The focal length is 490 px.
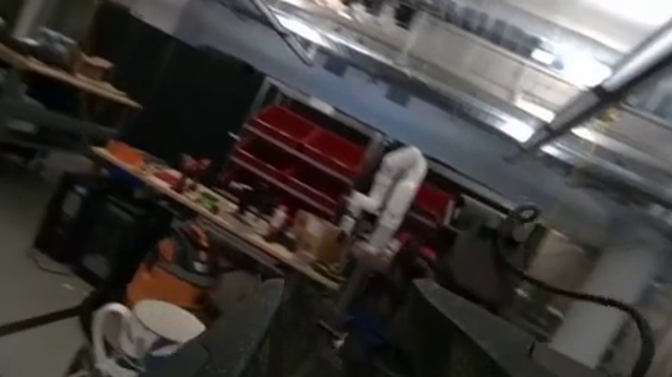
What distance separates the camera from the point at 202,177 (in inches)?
134.81

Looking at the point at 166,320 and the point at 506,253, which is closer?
the point at 506,253

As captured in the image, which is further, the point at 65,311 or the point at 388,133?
the point at 388,133

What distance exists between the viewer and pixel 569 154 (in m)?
4.88

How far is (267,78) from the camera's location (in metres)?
5.01

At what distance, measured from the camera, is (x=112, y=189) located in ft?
10.14

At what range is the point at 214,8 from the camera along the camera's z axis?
17.541ft

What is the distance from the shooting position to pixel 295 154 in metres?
4.60

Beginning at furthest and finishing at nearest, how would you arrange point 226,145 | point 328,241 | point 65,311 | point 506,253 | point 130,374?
point 226,145
point 328,241
point 65,311
point 130,374
point 506,253

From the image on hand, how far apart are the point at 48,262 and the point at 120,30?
9.606 feet

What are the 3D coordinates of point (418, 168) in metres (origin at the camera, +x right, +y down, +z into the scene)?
(0.450, -0.107, 2.722)

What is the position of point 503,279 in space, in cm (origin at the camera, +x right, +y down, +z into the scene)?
(13.7, 7.5, 39.9)

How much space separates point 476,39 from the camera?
4.53m

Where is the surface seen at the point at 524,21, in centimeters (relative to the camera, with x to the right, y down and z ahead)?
(141.9, -125.5, 381.6)

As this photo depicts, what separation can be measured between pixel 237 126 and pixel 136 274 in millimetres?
2335

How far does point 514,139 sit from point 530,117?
41.8 cm

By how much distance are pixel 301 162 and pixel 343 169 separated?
406 millimetres

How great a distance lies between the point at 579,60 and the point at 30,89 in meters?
4.22

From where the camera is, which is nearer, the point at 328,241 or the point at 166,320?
the point at 166,320

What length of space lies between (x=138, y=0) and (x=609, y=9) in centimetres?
452.7

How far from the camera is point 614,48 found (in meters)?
3.66

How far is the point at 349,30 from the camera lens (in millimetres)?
4925

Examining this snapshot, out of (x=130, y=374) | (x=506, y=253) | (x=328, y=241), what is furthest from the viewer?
(x=328, y=241)
